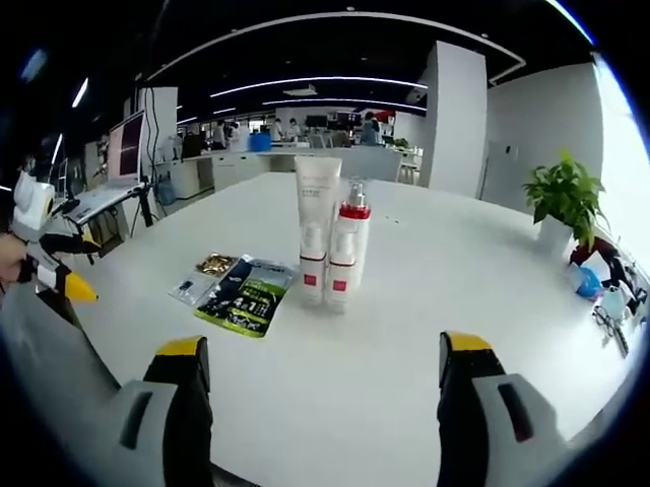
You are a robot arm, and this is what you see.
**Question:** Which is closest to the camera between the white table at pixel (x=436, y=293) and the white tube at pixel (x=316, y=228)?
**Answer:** the white tube

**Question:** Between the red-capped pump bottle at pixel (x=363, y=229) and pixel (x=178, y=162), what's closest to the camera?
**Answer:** the red-capped pump bottle at pixel (x=363, y=229)

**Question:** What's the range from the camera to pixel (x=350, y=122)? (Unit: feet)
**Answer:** roughly 14.2 ft

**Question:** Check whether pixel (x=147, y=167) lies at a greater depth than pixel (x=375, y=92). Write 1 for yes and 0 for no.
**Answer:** 0

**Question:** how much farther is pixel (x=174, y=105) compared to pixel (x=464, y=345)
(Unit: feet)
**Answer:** roughly 9.7 ft

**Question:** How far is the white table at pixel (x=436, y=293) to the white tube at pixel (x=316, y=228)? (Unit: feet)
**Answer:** roughly 0.7 ft

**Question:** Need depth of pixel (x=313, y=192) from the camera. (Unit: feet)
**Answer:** roughly 0.9 ft

